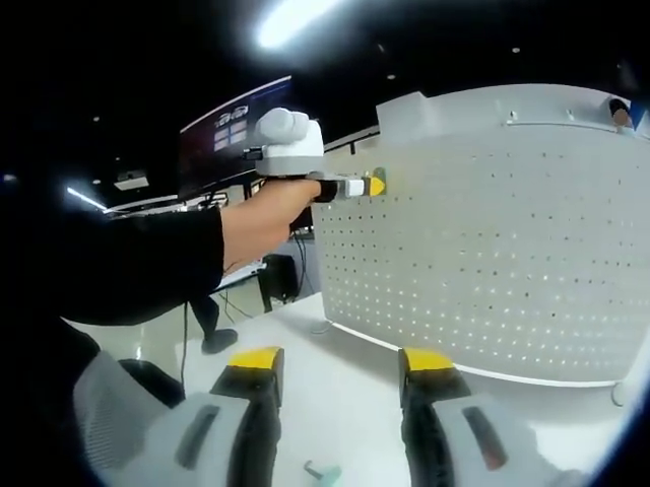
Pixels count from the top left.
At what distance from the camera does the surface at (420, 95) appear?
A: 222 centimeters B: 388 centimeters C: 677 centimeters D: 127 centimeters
A
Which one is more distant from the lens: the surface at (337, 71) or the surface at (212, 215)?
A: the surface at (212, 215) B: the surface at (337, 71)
B
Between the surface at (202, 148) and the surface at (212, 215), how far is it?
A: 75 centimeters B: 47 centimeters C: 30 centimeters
A
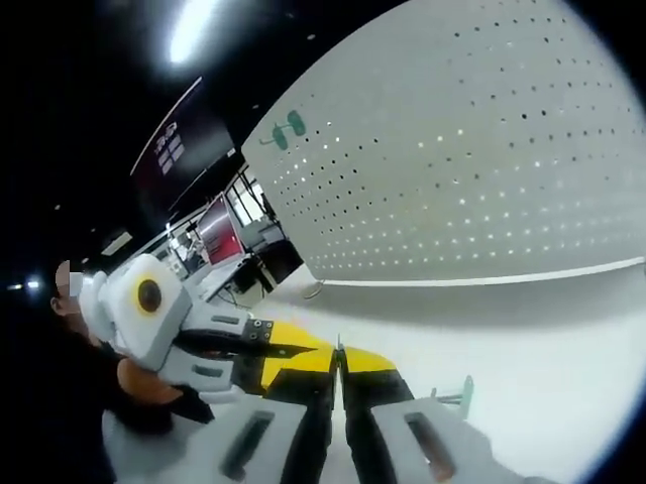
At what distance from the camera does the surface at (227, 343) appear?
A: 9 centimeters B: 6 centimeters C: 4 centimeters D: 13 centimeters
D
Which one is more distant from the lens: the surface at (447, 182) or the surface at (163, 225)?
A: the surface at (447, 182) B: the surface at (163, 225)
B
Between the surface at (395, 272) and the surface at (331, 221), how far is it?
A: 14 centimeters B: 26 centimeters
A
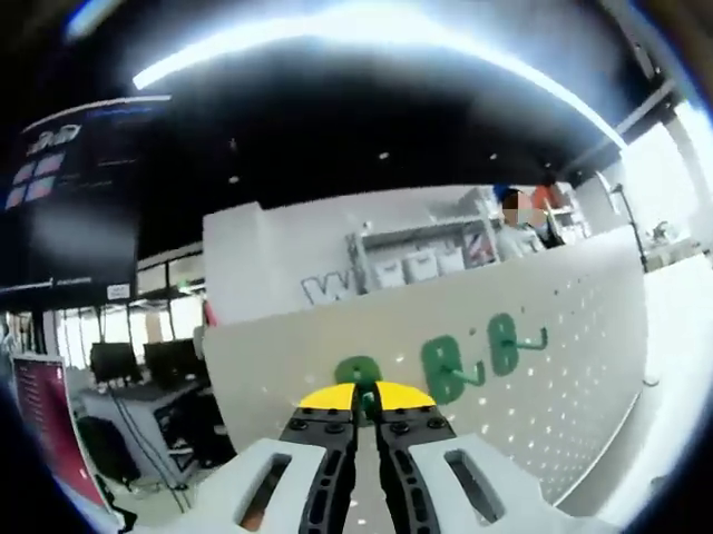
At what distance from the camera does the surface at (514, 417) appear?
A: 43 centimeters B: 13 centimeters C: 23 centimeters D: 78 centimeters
B
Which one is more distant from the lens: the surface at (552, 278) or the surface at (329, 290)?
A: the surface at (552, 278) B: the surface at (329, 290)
B
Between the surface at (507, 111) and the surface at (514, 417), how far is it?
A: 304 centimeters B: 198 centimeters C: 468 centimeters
A
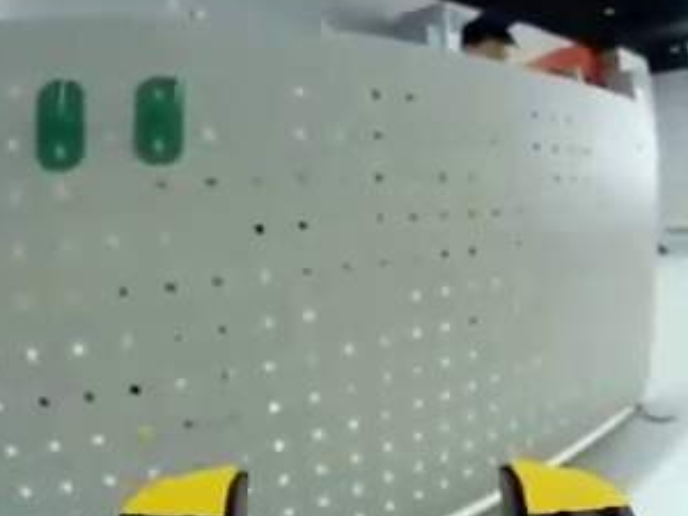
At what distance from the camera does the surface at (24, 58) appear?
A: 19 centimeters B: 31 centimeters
A
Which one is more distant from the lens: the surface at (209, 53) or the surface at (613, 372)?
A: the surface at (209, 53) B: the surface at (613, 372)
B
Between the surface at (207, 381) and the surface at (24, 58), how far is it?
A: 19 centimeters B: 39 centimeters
A
